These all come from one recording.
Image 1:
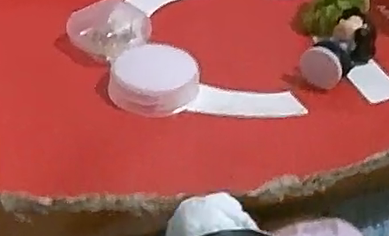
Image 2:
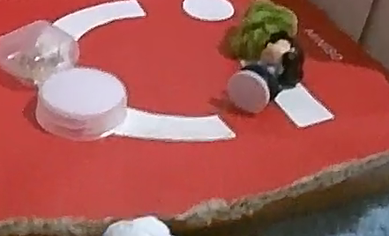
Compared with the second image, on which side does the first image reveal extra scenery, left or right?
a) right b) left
b

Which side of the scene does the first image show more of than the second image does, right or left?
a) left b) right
a

